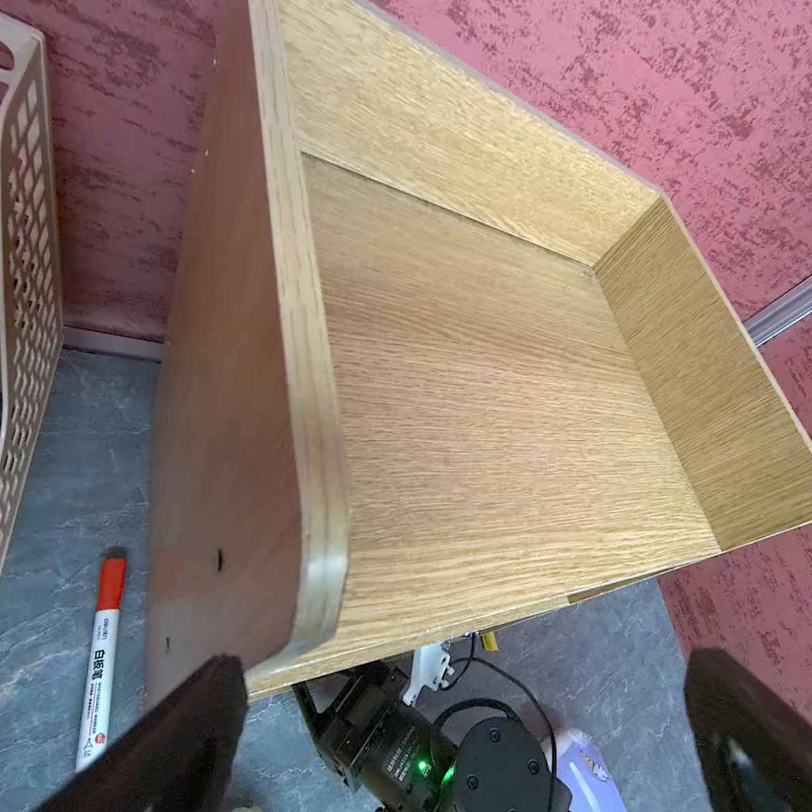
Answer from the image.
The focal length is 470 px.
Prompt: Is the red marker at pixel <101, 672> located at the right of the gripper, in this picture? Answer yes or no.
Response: no

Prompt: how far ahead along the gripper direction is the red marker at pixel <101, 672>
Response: 166 mm

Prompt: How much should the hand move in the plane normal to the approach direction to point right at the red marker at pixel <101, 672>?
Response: 274 mm left, 233 mm down

